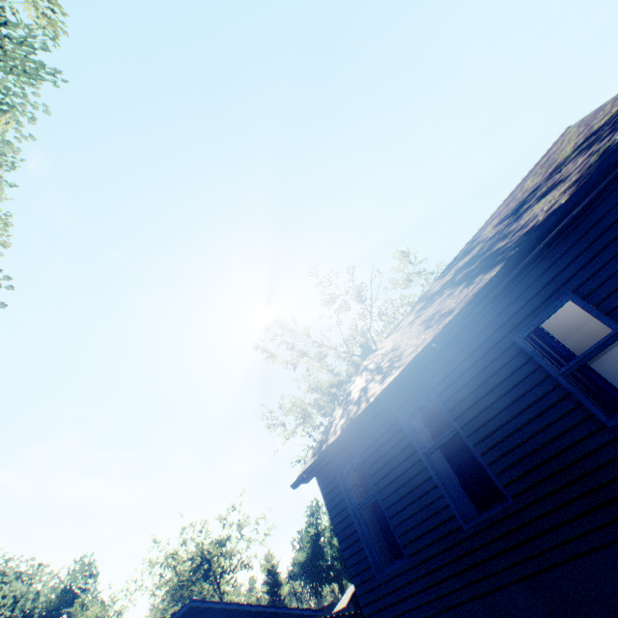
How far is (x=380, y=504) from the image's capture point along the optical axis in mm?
6559

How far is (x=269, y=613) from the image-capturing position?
49.6 feet

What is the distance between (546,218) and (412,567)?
656 cm

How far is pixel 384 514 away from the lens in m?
6.45

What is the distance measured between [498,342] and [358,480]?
4.77 m

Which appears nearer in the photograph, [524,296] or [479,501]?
[524,296]

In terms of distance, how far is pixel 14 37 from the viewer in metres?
12.6

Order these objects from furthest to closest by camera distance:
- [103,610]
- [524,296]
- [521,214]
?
1. [103,610]
2. [521,214]
3. [524,296]

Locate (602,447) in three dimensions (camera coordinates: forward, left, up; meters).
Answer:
(4.04, -3.83, -1.81)

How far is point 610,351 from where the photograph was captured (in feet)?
37.3

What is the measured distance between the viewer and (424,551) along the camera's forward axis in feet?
18.6

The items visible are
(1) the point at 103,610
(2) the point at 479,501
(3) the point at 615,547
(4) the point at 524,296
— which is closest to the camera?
(3) the point at 615,547

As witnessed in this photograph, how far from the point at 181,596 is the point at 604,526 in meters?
67.2

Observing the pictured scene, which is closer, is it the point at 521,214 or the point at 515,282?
the point at 515,282

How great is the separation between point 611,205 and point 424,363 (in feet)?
12.1

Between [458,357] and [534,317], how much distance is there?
55.5 inches

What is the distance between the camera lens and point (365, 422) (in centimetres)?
708

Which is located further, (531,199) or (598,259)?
(531,199)

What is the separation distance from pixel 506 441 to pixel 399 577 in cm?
355

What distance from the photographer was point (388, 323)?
21.8 meters

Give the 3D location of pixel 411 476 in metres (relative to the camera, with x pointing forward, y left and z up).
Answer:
(6.11, -2.03, -3.31)

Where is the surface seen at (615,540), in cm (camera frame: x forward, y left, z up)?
(380, -377, -285)

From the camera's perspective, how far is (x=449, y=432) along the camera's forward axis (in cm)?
566
